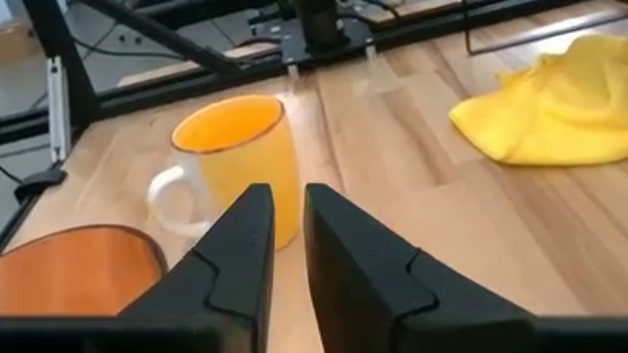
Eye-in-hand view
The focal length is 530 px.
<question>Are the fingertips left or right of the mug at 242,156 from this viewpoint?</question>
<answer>Right</answer>
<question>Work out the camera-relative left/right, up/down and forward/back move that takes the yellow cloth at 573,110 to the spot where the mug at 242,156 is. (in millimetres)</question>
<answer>Left by 272 millimetres, down by 31 millimetres and back by 80 millimetres</answer>
